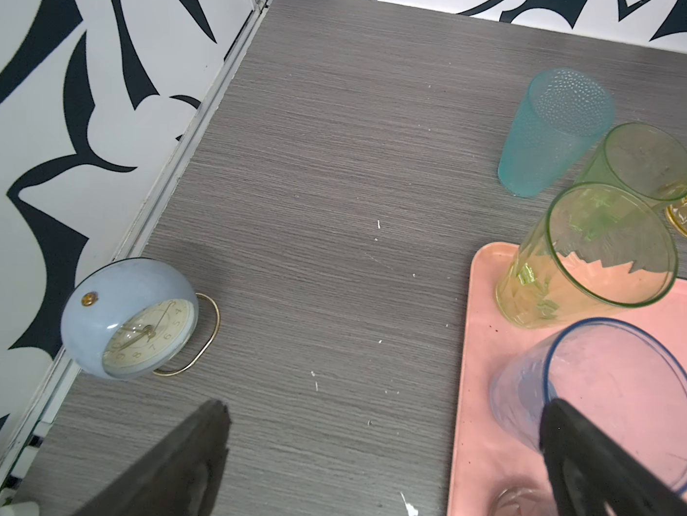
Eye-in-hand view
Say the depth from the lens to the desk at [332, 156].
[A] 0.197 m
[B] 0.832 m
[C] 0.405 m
C
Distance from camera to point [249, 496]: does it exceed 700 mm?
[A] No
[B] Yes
A
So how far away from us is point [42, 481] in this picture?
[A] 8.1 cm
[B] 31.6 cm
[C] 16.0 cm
B
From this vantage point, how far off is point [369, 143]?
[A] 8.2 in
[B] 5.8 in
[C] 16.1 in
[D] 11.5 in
C
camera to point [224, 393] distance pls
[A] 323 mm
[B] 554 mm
A
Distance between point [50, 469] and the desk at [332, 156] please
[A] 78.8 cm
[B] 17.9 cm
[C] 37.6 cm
C
